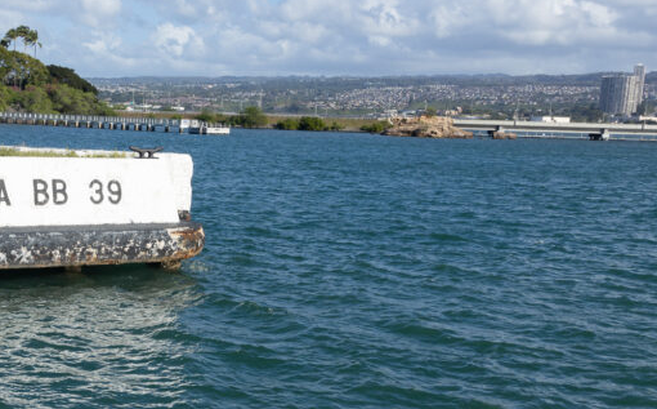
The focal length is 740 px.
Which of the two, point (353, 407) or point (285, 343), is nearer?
point (353, 407)

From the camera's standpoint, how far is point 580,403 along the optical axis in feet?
30.1

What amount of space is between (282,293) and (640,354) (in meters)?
5.58

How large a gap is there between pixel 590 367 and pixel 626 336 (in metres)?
2.05

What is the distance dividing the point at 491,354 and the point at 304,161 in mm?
46858

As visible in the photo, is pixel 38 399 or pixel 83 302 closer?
pixel 38 399

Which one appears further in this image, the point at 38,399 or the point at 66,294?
the point at 66,294

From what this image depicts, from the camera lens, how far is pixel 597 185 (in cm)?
4656

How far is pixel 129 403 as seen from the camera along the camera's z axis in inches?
311

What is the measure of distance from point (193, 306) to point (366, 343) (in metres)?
3.04

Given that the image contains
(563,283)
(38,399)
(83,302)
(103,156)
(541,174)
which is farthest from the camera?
(541,174)

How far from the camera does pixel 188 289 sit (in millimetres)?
13061

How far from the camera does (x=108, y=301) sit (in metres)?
11.8

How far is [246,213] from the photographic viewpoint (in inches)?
949

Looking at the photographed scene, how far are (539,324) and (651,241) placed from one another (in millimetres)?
12036

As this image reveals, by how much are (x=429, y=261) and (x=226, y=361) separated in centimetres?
869

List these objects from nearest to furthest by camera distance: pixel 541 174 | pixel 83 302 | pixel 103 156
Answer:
pixel 83 302 → pixel 103 156 → pixel 541 174

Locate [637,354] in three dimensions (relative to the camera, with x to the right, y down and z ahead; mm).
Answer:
(4301, 2117, 11409)

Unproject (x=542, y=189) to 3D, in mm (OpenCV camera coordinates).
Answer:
(11096, -835, 41497)

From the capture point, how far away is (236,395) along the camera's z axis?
27.7 ft

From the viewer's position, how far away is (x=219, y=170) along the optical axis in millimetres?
43181

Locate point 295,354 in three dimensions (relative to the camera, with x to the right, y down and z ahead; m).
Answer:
(-0.47, 2.00, 10.07)

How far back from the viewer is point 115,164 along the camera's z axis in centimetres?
1297
